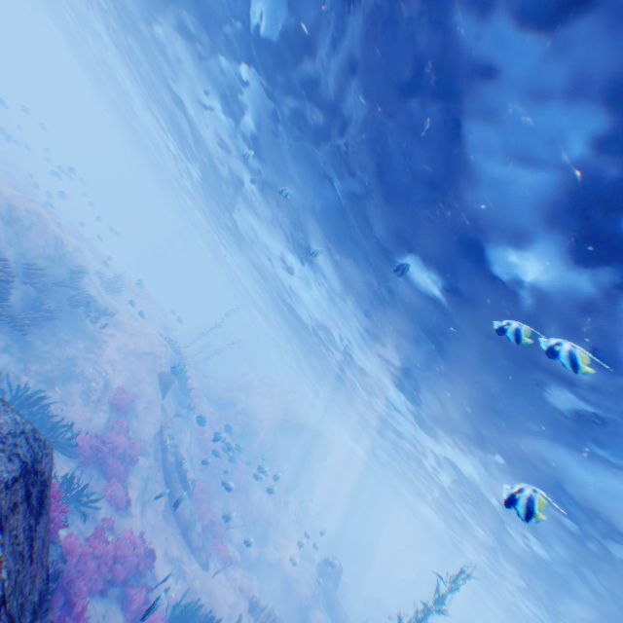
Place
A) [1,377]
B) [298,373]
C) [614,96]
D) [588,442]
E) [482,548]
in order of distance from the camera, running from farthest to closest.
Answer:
[298,373], [482,548], [1,377], [588,442], [614,96]

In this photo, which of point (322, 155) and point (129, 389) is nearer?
point (322, 155)

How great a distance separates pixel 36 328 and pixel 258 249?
49.7 ft

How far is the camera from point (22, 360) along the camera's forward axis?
11.6 m

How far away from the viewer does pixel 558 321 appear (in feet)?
23.9

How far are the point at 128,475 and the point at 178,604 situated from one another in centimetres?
516

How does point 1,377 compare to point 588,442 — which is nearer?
point 588,442

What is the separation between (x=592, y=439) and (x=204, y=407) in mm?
26011

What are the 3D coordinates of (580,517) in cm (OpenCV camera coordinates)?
(979, 749, 1134)

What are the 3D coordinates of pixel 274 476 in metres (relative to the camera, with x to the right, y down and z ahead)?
(-2.29, 10.06, 19.00)

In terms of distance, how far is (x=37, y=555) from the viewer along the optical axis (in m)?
3.00

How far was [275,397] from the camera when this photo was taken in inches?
1435

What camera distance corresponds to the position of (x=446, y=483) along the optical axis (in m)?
22.2

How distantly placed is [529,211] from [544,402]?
6.12 m

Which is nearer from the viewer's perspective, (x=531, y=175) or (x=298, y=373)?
(x=531, y=175)

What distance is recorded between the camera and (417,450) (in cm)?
2306

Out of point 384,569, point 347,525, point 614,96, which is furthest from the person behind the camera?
point 347,525

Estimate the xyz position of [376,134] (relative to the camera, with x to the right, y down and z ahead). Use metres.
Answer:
(1.73, -4.72, 8.32)

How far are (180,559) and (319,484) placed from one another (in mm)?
52012

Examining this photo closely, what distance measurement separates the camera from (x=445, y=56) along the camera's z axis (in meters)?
5.86

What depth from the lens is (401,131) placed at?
7.63m

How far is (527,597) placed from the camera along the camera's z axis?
23.0 metres

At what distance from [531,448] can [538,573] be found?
44.5ft
